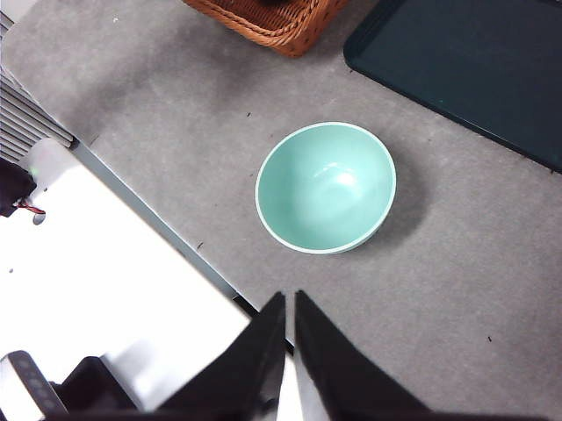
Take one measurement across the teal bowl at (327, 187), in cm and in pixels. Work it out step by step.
Actual span ≈ 12.0 cm
Edges: (255, 188), (396, 188)
Span in the image = 396 − 255 = 141 px
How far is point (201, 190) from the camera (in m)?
0.431
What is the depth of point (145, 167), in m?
0.465
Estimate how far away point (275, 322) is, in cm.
9.9
